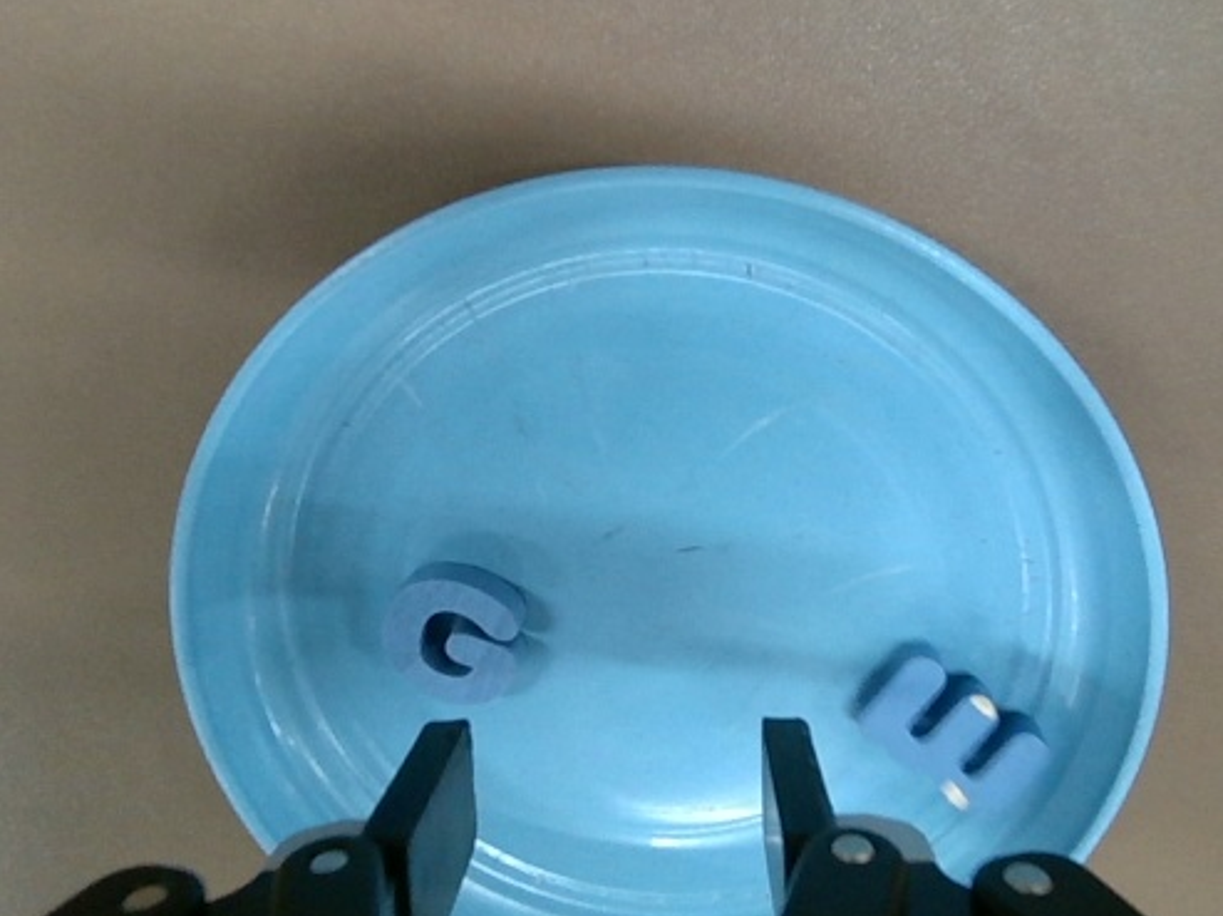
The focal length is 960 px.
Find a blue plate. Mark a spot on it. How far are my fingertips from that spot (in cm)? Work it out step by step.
Where the fingertips would meet: at (614, 770), depth ~ 16.4 cm
Blue plate: at (762, 448), depth ~ 19.6 cm
Forward = object depth - fingertip depth = 19.6 - 16.4 = 3.2 cm
Right of the fingertips ~ 2.8 cm
Down from the fingertips ~ -5.4 cm
Total distance = sqrt(forward**2 + right**2 + down**2) = sqrt(3.2**2 + 2.8**2 + (-5.4)**2) = 6.9 cm
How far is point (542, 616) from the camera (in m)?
0.209
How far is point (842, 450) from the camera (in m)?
0.195
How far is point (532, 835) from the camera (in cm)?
22.6
